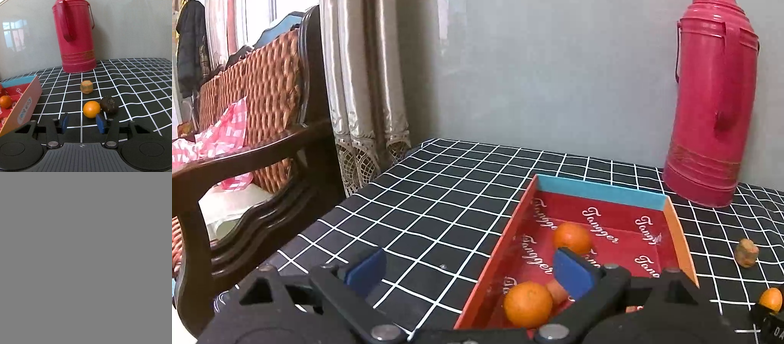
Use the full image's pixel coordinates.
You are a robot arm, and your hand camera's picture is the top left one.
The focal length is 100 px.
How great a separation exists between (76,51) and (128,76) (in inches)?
7.82

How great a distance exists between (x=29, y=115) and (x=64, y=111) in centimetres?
8.0

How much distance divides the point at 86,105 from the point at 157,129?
140 millimetres

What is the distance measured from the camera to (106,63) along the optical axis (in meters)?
0.427

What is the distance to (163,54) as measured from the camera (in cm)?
47.4

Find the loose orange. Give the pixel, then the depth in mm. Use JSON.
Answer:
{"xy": [91, 109], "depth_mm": 167}

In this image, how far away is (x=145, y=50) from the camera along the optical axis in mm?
471

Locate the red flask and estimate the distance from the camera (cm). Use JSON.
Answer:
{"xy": [76, 39], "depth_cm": 31.4}

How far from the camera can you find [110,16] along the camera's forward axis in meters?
0.391

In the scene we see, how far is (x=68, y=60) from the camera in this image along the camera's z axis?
14.28 inches

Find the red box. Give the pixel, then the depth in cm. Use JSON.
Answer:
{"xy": [29, 100], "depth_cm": 19.7}

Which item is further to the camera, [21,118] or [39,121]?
[39,121]

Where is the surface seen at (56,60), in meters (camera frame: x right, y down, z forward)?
(-0.152, -0.134, 0.488)

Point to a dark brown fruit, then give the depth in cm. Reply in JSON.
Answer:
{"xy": [109, 106], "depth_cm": 17.2}

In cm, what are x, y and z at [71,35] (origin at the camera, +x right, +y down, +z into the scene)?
(-4.7, -17.0, 30.0)

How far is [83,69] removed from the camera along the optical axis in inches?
14.54

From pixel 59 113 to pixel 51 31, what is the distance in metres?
0.411

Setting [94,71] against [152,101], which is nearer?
[152,101]

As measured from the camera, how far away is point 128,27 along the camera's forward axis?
41.4 cm

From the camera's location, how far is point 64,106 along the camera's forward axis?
21.8 centimetres

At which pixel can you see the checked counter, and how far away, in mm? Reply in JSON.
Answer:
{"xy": [142, 92], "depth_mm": 225}

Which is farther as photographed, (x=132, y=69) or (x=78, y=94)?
(x=132, y=69)
